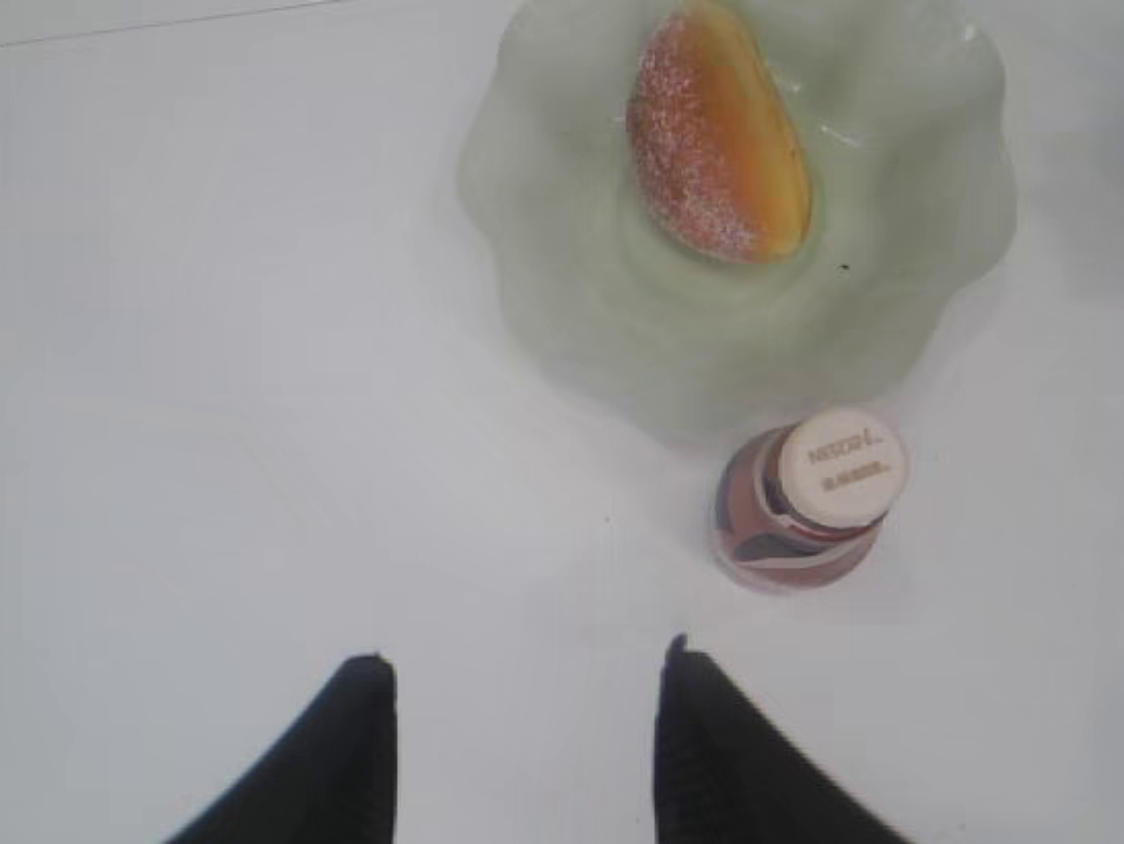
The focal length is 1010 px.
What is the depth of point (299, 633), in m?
0.454
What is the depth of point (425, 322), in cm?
46.9
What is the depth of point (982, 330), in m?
0.433
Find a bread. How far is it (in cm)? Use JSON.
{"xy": [717, 149], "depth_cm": 39.9}
